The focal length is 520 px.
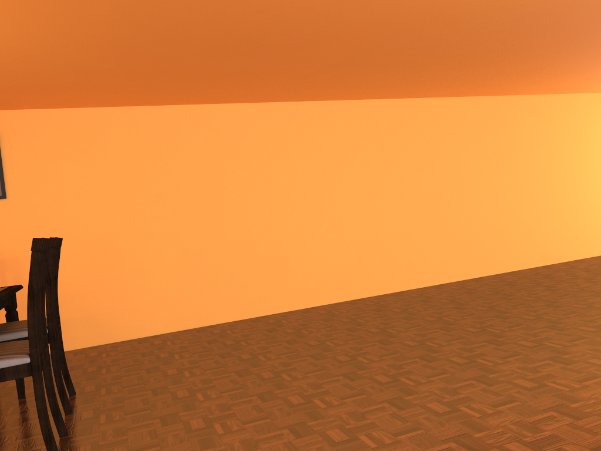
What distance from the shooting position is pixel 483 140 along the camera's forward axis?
499 centimetres

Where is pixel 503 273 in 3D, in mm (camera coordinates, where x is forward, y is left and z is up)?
(5023, -1957, -462)

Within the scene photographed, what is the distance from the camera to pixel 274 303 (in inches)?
166

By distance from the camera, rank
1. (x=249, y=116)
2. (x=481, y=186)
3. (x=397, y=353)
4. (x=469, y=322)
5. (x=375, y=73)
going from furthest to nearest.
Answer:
(x=481, y=186), (x=249, y=116), (x=375, y=73), (x=469, y=322), (x=397, y=353)

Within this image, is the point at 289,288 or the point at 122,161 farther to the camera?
the point at 289,288

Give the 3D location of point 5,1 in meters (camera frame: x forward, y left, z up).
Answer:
(1.99, 1.13, 0.86)

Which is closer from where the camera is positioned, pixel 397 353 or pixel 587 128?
pixel 397 353

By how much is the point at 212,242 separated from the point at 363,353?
172cm

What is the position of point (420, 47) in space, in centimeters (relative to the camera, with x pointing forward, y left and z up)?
(318, -73, 109)

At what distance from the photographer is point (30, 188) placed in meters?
3.62

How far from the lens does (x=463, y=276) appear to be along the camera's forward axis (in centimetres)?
488

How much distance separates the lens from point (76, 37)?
243cm

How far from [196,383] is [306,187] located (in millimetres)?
2142

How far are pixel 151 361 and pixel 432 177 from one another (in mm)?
2963

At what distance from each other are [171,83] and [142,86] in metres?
0.18

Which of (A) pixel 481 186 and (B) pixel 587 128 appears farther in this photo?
(B) pixel 587 128

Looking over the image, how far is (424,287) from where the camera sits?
4712mm

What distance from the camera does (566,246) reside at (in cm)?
533

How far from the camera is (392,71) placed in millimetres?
3701

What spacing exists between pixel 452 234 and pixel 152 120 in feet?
9.30

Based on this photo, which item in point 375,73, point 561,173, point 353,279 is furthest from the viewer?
point 561,173

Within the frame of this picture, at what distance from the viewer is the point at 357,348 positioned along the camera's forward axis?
9.54ft

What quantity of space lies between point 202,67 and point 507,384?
236 cm
